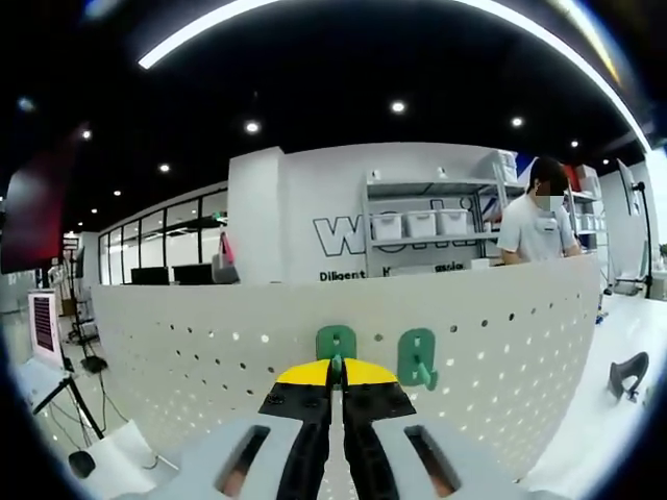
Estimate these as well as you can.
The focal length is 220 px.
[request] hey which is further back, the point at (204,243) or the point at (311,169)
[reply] point at (204,243)
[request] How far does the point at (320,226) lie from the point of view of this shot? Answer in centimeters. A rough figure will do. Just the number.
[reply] 261
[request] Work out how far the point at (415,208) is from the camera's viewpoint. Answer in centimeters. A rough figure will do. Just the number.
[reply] 246
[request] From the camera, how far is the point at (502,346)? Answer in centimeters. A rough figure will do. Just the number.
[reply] 12
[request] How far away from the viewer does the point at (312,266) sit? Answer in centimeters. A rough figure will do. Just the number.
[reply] 262
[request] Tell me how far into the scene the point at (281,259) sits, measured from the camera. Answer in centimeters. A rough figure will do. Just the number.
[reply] 246
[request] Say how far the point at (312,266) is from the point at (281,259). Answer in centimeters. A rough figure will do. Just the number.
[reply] 38
